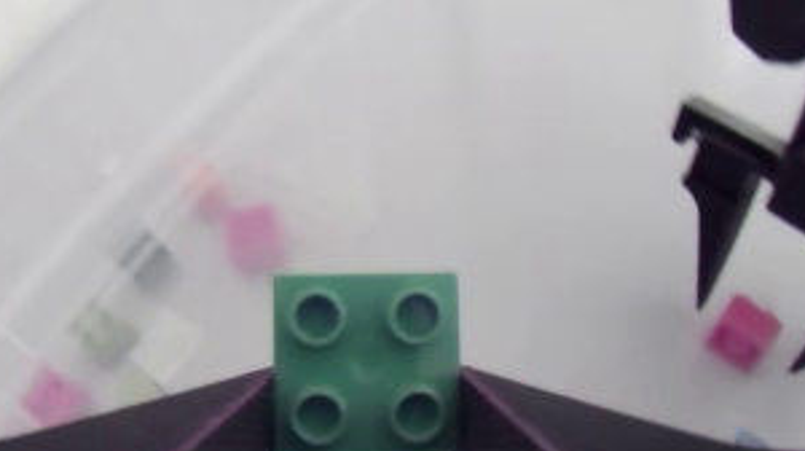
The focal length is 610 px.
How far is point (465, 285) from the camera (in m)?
0.34
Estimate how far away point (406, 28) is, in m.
0.50
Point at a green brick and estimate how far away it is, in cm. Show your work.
Position in the image: (368, 358)
Opposite edges: (273, 367), (459, 363)
Size in pixels = √((459 − 273)² + (367 − 363)²) = 186 px
Actual size ≈ 2.9 cm
Depth = focal length × actual size / size in pixels = 610 × 2.9 / 186 = 9.5 cm
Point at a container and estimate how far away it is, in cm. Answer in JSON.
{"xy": [6, 224], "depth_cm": 30.7}
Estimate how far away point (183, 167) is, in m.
0.19
